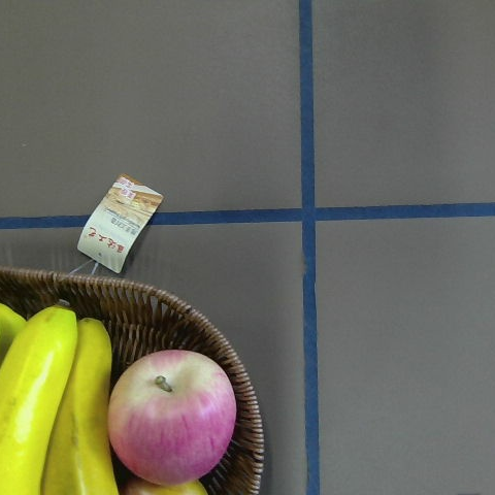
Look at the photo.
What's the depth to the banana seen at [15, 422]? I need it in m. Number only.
0.273

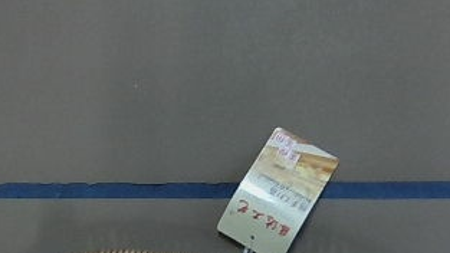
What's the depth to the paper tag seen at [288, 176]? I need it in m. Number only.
0.389

